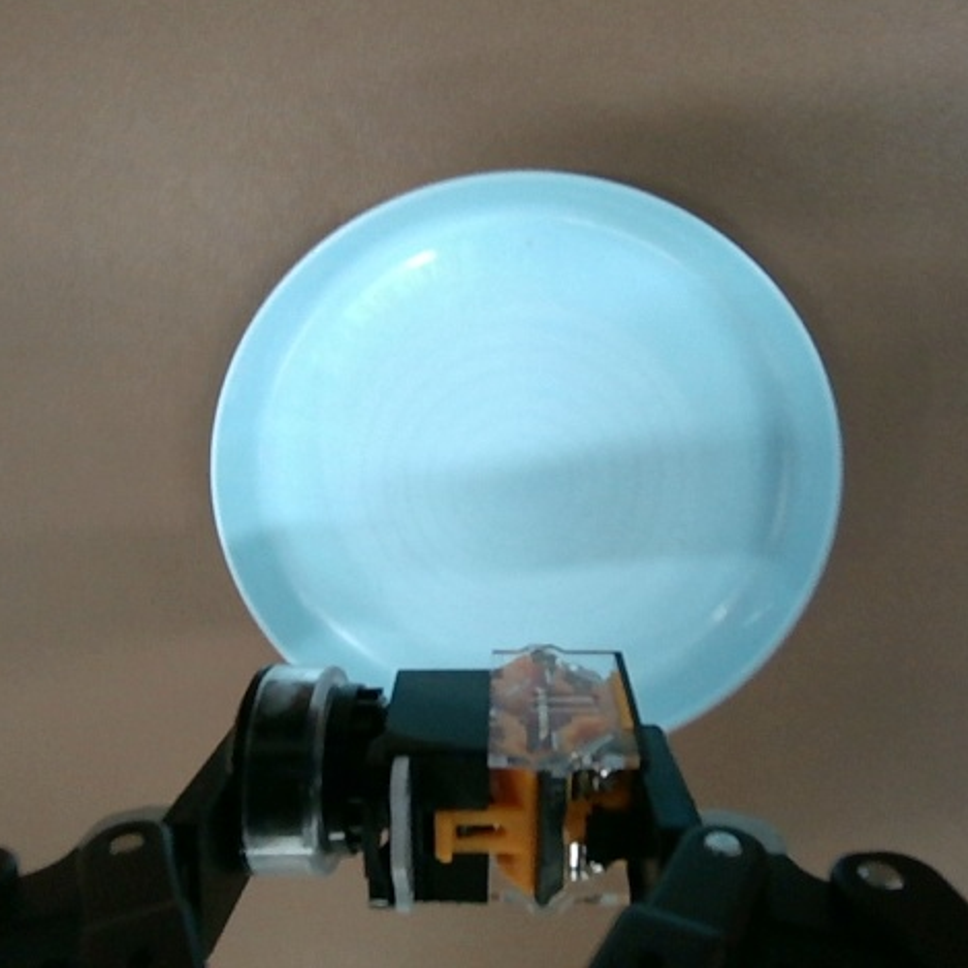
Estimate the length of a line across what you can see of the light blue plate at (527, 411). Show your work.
True size ≈ 18.0 cm
Edge pixels: (223, 393), (838, 481)
Apparent size = √((838 - 223)² + (481 - 393)²) = 621 px
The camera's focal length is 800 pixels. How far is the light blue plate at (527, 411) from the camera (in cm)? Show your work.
Distance = focal length · true size / apparent size = 800 · 18.0 / 621 = 23.2 cm
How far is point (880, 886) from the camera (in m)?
0.101
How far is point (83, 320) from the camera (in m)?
0.240
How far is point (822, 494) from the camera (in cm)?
23.6
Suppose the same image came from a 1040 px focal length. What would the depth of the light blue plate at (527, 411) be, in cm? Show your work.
Distance = focal length · true size / apparent size = 1040 · 18.0 / 621 = 30.1 cm
